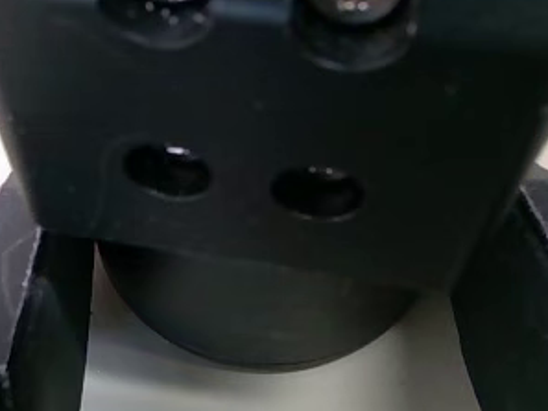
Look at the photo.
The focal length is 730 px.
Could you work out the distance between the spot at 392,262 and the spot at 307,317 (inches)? about 0.9 in
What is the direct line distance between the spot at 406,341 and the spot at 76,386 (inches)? about 1.7 in
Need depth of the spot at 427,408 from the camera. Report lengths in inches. about 3.6 in
